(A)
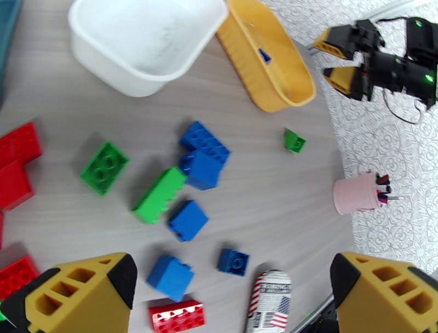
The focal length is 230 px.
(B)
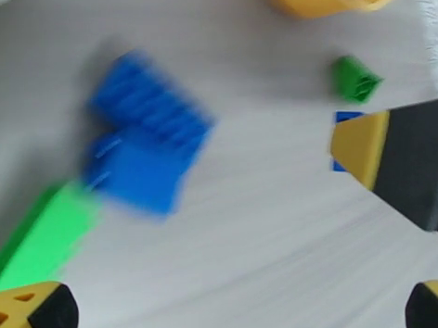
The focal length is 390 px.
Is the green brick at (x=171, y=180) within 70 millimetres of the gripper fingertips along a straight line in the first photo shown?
no

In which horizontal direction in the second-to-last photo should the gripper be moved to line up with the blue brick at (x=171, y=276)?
left

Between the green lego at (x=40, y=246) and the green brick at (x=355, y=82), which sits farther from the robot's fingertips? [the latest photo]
the green brick

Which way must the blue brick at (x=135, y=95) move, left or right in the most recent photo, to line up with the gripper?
right

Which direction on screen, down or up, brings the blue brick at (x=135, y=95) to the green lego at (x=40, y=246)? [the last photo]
down

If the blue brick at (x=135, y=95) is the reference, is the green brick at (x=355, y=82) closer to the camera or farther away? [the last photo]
farther

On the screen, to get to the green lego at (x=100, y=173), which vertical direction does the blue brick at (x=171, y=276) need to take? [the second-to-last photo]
up

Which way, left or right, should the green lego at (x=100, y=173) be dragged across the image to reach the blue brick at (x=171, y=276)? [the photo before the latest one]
right

